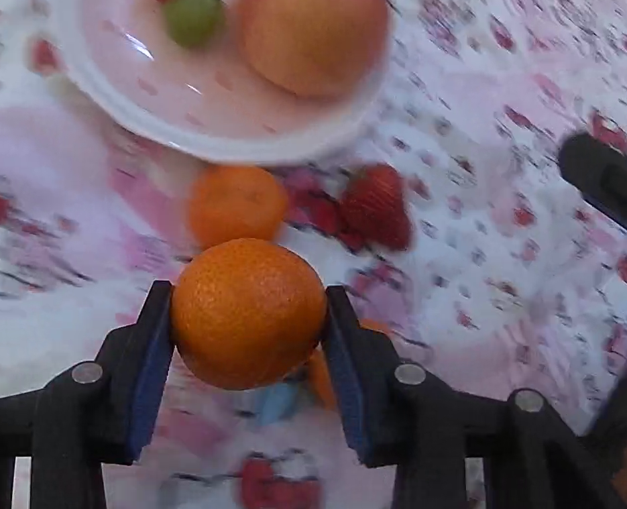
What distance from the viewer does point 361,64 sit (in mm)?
182

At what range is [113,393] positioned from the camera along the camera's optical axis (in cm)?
7.2

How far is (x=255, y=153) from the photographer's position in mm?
178

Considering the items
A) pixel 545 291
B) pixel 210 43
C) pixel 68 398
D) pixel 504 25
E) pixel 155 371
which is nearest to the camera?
pixel 68 398

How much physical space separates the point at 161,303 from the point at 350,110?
0.150 metres

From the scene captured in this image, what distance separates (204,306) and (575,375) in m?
0.283

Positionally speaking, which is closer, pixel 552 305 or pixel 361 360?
pixel 361 360

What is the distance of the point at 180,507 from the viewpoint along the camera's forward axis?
0.144 m

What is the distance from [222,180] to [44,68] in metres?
0.108

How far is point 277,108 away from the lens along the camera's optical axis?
20.6 cm

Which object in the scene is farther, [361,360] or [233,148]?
[233,148]

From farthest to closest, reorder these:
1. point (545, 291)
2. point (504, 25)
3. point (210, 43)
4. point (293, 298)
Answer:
point (504, 25) > point (545, 291) > point (210, 43) > point (293, 298)

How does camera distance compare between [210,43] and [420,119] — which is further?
[420,119]

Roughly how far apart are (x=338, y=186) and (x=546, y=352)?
0.183 meters

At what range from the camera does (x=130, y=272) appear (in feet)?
0.546

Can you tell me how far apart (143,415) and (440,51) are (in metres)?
0.283

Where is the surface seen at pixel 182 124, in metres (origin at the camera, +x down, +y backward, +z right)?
(-0.061, -0.179, -0.061)

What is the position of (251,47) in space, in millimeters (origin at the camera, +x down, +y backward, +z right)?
(-98, -178, -28)

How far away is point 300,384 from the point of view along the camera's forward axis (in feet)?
0.600

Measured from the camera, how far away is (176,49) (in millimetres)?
190

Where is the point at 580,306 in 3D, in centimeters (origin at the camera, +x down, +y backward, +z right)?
(4.8, -26.9, 20.7)

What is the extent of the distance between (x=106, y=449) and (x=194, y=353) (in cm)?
3.9

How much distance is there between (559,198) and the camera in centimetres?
26.2
